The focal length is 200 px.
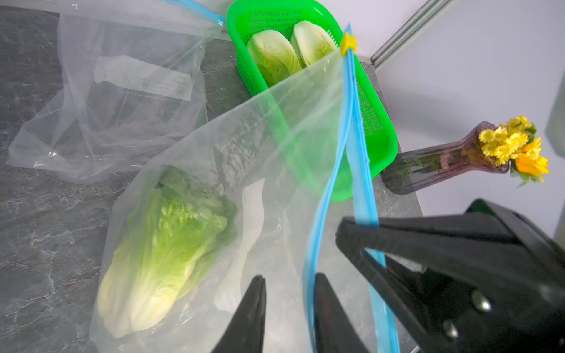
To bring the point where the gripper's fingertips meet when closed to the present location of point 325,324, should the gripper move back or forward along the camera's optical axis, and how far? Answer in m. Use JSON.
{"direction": "back", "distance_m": 0.029}

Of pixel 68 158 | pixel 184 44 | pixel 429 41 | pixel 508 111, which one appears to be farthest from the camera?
pixel 429 41

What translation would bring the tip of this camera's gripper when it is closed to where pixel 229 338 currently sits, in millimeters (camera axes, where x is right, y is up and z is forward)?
(-17, 3, -35)

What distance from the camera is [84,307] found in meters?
0.244

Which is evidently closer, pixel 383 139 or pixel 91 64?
pixel 91 64

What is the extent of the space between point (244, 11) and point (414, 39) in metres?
0.525

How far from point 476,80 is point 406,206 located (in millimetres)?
333

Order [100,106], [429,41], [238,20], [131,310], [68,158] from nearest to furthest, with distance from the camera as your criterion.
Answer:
[131,310] → [68,158] → [100,106] → [238,20] → [429,41]

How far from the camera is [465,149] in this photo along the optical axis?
1.260ft

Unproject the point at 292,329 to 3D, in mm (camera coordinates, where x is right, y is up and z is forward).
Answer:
(13, -249, 340)

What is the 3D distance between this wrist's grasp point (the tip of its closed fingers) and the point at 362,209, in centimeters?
5.2

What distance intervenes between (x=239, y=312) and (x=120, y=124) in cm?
35.7

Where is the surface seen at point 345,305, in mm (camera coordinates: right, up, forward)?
(120, -244, 393)

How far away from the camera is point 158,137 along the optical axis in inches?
12.80

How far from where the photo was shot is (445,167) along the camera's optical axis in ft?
1.387

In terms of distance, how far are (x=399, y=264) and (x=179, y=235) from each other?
19.5 centimetres

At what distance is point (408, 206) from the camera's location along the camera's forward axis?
1.808 feet

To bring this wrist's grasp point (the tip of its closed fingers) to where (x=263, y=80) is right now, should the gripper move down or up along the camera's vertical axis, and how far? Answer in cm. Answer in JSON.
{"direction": "up", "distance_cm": 19.4}

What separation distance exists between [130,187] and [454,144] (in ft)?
1.952

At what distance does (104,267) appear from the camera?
0.259 metres

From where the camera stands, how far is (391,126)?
440mm

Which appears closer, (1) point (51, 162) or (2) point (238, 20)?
(1) point (51, 162)

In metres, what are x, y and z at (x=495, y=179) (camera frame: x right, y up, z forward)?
(0.484, -0.013, 0.455)

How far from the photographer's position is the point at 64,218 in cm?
25.5

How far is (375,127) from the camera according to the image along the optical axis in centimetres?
45.3

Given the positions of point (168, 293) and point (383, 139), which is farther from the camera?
point (383, 139)

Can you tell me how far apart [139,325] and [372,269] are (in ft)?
0.794
